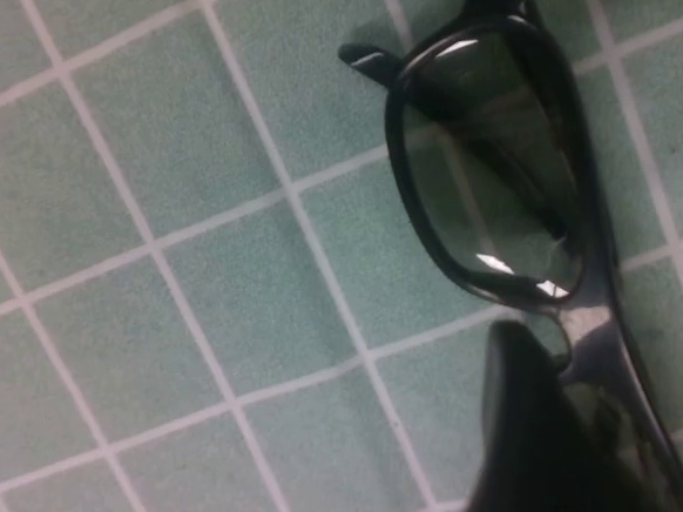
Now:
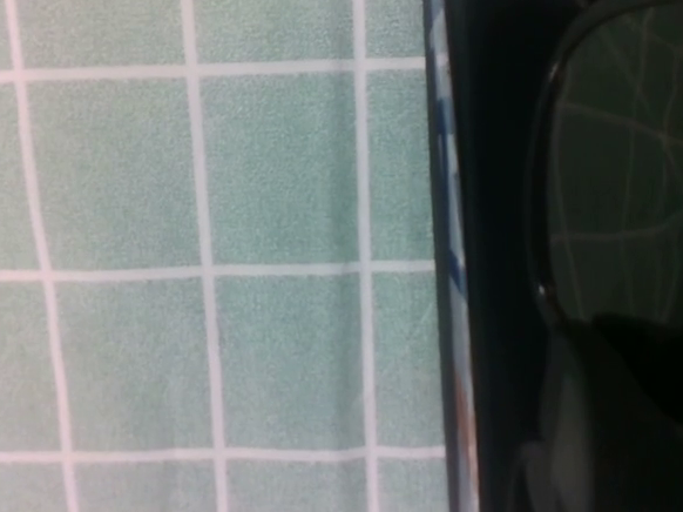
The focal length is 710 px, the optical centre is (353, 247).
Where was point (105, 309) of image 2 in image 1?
out of view
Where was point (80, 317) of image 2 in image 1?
out of view
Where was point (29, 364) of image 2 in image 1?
out of view
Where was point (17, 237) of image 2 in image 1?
out of view
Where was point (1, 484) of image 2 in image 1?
out of view
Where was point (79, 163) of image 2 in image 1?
out of view
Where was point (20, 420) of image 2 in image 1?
out of view
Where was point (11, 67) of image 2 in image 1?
out of view
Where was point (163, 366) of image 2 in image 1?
out of view
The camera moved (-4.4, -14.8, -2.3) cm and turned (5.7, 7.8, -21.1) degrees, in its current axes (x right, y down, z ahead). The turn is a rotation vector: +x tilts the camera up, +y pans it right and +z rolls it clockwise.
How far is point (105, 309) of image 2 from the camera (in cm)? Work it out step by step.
In image 1: out of view, so can't triangulate
Depth by eye ~ 22.2 cm
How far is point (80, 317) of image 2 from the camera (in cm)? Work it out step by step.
In image 1: out of view, so can't triangulate
Depth by eye ~ 22.4 cm
